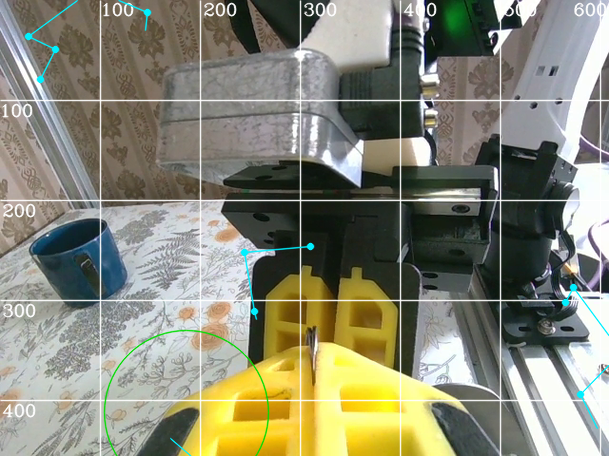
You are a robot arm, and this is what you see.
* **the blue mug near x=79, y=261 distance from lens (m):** 0.43
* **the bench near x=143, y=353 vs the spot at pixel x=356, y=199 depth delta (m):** 0.26
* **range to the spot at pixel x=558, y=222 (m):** 0.32
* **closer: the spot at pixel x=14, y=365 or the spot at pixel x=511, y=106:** spot at pixel x=511, y=106
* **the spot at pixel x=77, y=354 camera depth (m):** 0.40
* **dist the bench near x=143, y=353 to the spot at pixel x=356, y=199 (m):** 0.35
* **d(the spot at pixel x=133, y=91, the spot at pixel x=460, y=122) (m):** 0.59
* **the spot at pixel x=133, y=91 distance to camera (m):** 0.68
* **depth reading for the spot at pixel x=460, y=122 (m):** 0.63
